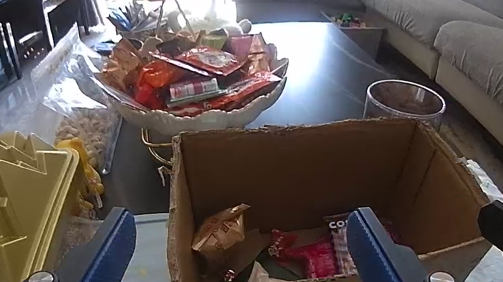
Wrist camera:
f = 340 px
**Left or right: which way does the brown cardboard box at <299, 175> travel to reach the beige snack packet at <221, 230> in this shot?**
left

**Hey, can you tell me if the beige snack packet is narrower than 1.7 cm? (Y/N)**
N

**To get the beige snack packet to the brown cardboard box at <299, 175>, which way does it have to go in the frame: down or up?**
up

